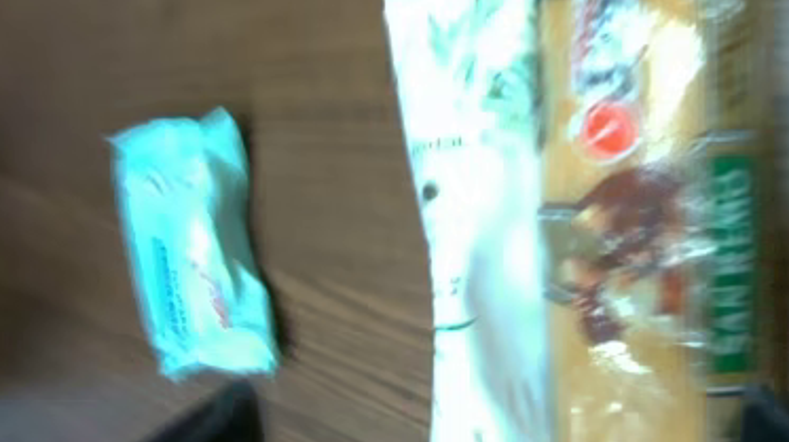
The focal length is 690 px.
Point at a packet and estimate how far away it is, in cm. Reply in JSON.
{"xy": [180, 170], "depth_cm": 32.8}
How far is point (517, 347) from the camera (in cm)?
23.6
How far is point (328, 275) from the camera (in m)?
0.322
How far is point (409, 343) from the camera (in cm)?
30.3
